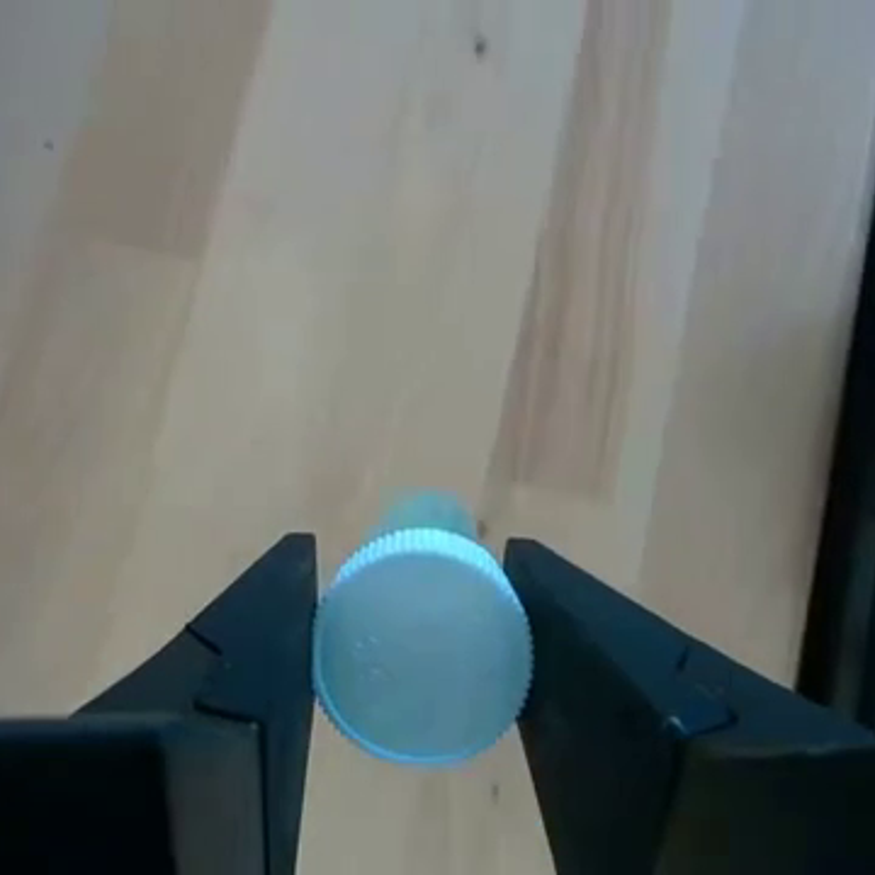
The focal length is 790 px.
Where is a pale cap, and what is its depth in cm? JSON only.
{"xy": [419, 655], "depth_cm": 8.7}
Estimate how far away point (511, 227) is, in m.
0.229
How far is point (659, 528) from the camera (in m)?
0.220
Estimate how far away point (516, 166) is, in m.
0.231
